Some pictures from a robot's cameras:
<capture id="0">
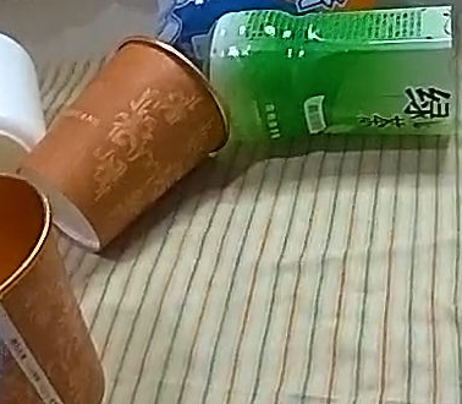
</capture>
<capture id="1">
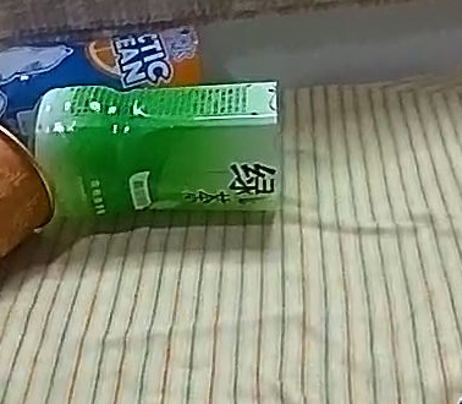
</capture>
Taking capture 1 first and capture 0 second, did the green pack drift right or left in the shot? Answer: Right.
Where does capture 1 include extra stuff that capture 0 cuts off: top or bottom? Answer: Top.
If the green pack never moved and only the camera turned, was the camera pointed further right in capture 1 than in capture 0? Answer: Yes.
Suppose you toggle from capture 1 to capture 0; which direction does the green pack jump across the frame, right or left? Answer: Right.
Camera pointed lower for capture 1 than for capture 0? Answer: No.
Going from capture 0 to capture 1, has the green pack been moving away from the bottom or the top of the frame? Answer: The top.
